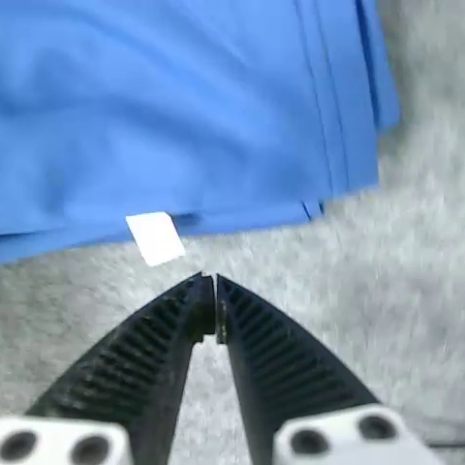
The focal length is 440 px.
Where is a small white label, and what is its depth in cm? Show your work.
Pixel: (154, 237)
Opposite edges: (145, 213), (167, 262)
Size in the image = √((167 - 145)² + (262 - 213)²) = 54 px
Real size ≈ 2.0 cm
Depth = focal length · real size / size in the image = 440 · 2.0 / 54 = 16.3 cm
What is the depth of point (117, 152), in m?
0.161
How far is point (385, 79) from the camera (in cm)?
14.7
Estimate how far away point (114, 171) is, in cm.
16.2
